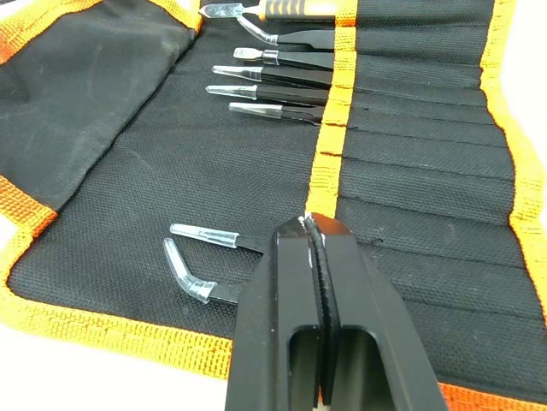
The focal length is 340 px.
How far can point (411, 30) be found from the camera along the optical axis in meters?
0.162

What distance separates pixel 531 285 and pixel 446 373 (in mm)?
38

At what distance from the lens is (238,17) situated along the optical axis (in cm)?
17.7

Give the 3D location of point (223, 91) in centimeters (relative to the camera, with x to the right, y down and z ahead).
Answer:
(-2.4, -5.3, 15.7)

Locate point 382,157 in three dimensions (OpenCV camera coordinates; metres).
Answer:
(0.040, -0.017, 0.125)

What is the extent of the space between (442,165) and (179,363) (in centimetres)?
10.8

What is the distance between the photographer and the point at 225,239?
10.8cm

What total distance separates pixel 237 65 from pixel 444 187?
0.115 meters

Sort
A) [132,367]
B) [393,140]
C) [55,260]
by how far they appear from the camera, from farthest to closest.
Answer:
1. [393,140]
2. [55,260]
3. [132,367]

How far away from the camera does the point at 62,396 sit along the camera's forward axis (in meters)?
0.087

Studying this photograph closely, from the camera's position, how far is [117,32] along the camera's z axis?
16.2cm

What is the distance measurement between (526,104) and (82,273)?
184 mm

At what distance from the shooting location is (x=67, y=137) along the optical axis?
13.9cm

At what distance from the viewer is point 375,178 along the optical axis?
0.119 m

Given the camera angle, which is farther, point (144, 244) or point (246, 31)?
point (246, 31)

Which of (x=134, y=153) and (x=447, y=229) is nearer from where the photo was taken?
(x=447, y=229)

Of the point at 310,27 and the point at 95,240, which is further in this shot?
the point at 310,27

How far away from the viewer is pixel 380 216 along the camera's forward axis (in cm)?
11.3

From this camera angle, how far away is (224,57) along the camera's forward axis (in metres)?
0.175

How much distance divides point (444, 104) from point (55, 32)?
0.179 m

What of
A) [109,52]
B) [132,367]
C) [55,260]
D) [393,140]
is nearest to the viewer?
[132,367]

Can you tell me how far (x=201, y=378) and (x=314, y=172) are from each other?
7.5cm

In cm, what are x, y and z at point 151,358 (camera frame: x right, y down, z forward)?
(-3.3, 4.2, 9.0)
